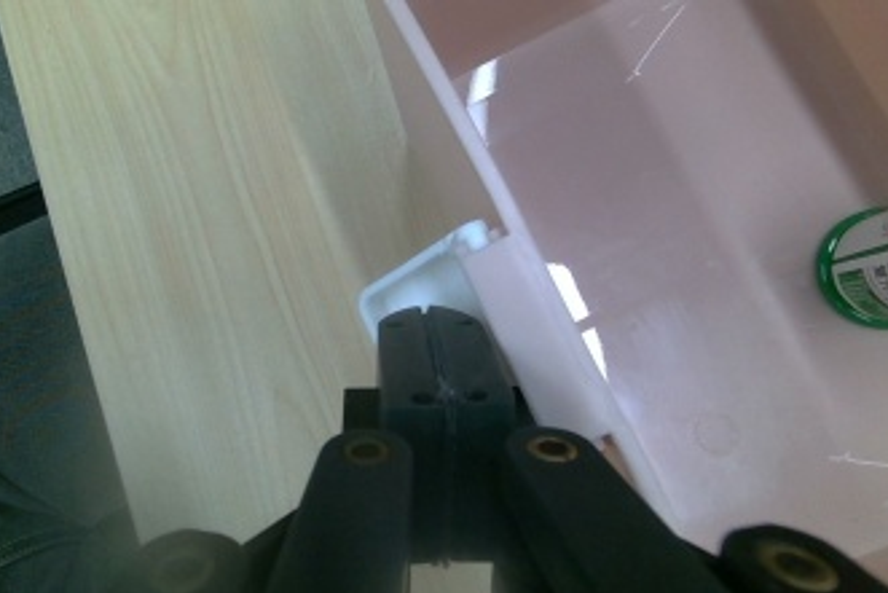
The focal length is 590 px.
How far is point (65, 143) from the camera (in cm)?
24.8
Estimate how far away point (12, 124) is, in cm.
98.7
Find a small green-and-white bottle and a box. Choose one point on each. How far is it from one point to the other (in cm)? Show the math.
Small green-and-white bottle: at (881, 264), depth: about 16.0 cm
Box: at (680, 334), depth: about 19.8 cm
Offset in the image plane: about 4.2 cm
Depth offset = 19.8 - 16.0 = 3.8 cm
Total distance = sqrt(offset in the image plane^2 + depth offset^2) = sqrt(4.2^2 + 3.8^2) = 5.7 cm
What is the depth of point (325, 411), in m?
0.218
